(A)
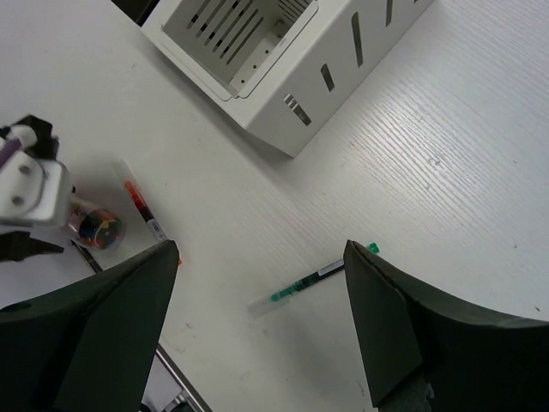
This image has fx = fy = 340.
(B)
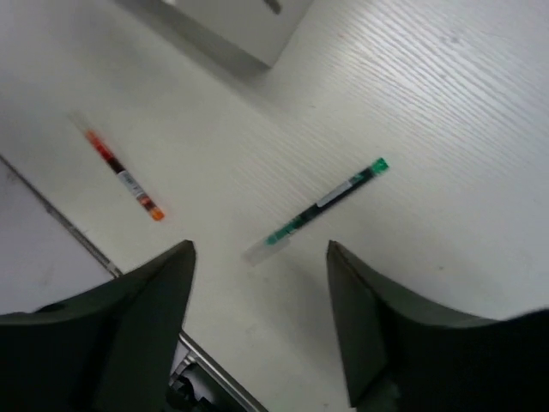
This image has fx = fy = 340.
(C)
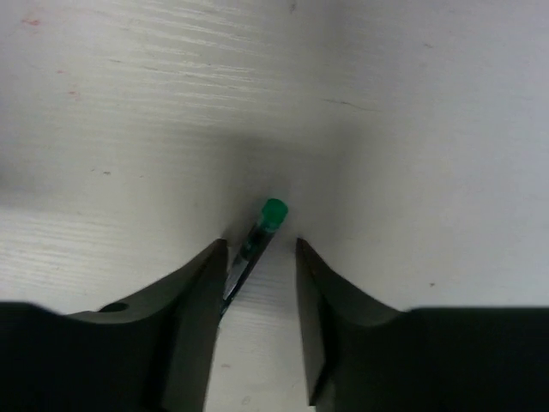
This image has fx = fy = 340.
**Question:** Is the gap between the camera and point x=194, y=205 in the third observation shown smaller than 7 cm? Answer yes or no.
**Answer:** No.

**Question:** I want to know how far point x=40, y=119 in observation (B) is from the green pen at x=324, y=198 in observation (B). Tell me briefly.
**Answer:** From point x=40, y=119 in observation (B) to the green pen at x=324, y=198 in observation (B) it is 31.3 cm.

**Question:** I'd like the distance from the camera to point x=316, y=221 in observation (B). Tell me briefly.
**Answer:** From where the picture was taken, point x=316, y=221 in observation (B) is about 26.9 cm away.

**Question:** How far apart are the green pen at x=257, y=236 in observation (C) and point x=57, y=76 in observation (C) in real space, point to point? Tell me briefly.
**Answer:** From the green pen at x=257, y=236 in observation (C) to point x=57, y=76 in observation (C) it is 8.9 cm.

